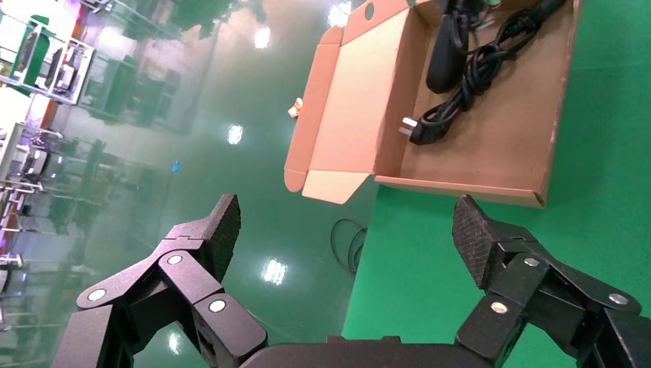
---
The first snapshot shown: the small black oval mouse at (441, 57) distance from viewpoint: 398 mm
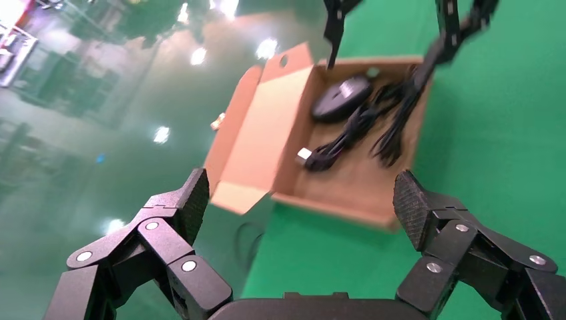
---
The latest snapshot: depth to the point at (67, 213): 2161 mm
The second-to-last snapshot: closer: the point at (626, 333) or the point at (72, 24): The point at (626, 333)
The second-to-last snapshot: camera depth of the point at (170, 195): 2301 mm
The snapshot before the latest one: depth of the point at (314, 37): 1761 mm
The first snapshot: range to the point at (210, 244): 119 mm
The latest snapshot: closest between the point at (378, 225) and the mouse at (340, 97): The point at (378, 225)
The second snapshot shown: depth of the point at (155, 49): 2492 mm
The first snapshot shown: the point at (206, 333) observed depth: 84 mm
